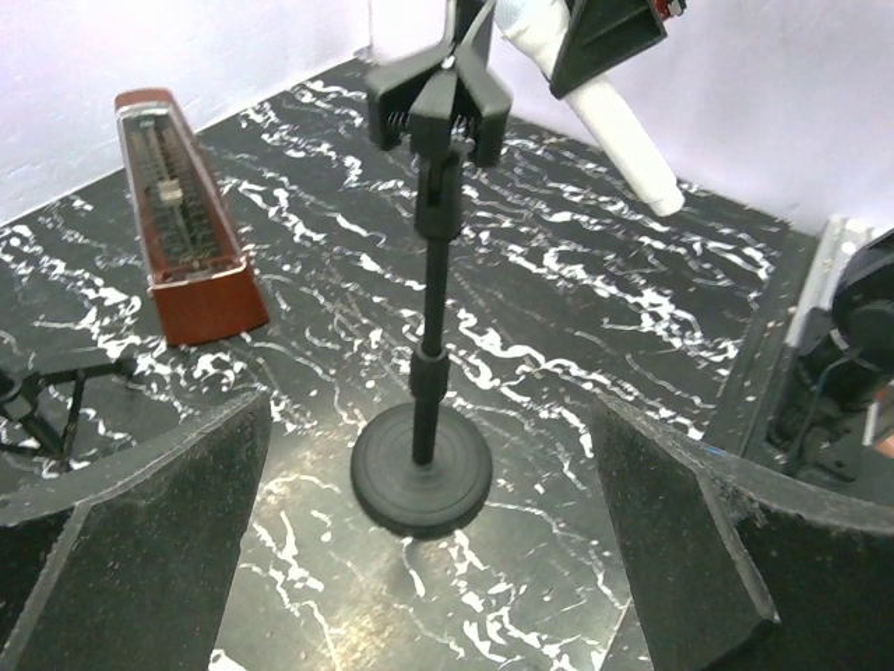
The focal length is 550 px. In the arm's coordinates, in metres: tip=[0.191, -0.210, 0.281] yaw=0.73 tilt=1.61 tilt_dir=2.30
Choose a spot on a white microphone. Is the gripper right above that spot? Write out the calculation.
White microphone: at (532, 24)
Going straight down, the gripper lands at: (402, 647)
Gap right in the picture: about 0.066 m
Gap up in the picture: about 0.322 m
Picture right, in the arm's axes = (cos(yaw), sin(yaw)) = (cos(0.73), sin(0.73)) = (0.745, 0.667)
Picture up, in the arm's axes = (-sin(yaw), cos(yaw)) = (-0.667, 0.745)
Move = gap right * picture right + gap up * picture up = 0.066 * (0.745, 0.667) + 0.322 * (-0.667, 0.745) = (-0.166, 0.284) m
Goal = tip + move = (0.191, -0.210) + (-0.166, 0.284) = (0.025, 0.074) m
Length of the move = sqrt((-0.166)^2 + 0.284^2) = 0.329 m
Lined up (within 0.02 m)? 0.329 >= 0.02, so no
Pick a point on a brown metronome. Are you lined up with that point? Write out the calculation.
Brown metronome: at (203, 287)
Going straight down, the gripper lands at: (402, 647)
Gap right in the picture: about -0.183 m
Gap up in the picture: about 0.255 m
Picture right, in the arm's axes = (cos(yaw), sin(yaw)) = (cos(0.73), sin(0.73)) = (0.745, 0.667)
Picture up, in the arm's axes = (-sin(yaw), cos(yaw)) = (-0.667, 0.745)
Move = gap right * picture right + gap up * picture up = -0.183 * (0.745, 0.667) + 0.255 * (-0.667, 0.745) = (-0.306, 0.068) m
Goal = tip + move = (0.191, -0.210) + (-0.306, 0.068) = (-0.115, -0.142) m
Length of the move = sqrt((-0.306)^2 + 0.068^2) = 0.313 m
Lined up (within 0.02 m)? 0.313 >= 0.02, so no
